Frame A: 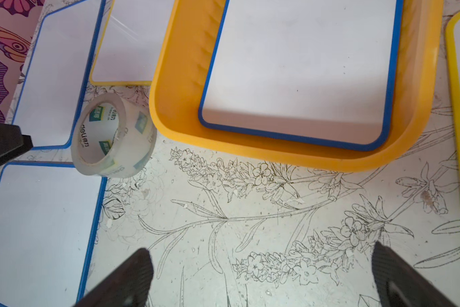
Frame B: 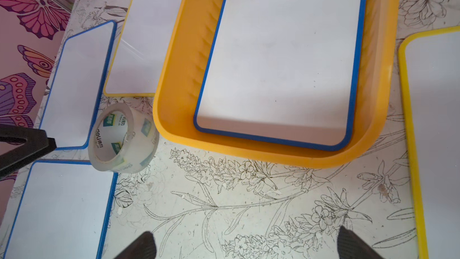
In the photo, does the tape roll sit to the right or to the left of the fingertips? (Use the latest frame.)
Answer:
Left
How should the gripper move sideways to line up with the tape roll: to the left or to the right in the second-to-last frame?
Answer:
Left
